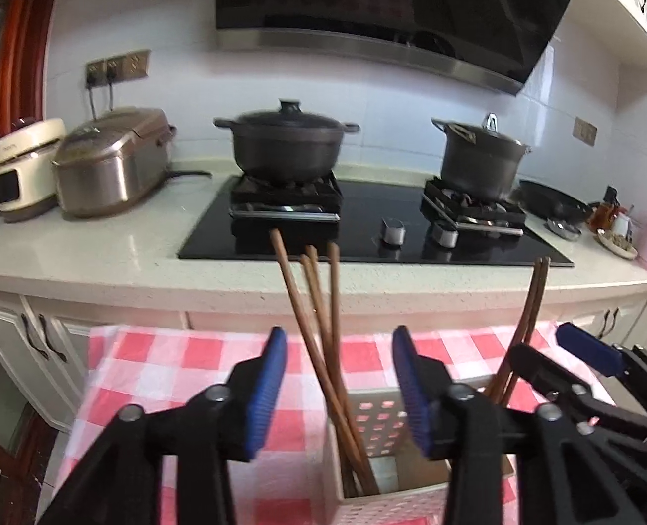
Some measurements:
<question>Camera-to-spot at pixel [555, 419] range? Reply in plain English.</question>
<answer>About 0.057 m.</answer>
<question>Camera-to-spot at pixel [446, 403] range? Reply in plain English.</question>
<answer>About 0.072 m.</answer>
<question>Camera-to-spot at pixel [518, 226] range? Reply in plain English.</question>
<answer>About 0.642 m.</answer>
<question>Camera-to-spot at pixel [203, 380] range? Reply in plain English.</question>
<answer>About 0.364 m.</answer>
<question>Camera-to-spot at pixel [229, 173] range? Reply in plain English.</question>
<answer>About 0.858 m.</answer>
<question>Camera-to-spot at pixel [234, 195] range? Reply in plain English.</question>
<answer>About 0.552 m.</answer>
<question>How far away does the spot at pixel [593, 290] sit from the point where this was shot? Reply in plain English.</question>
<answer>The spot at pixel [593, 290] sits about 0.472 m away.</answer>
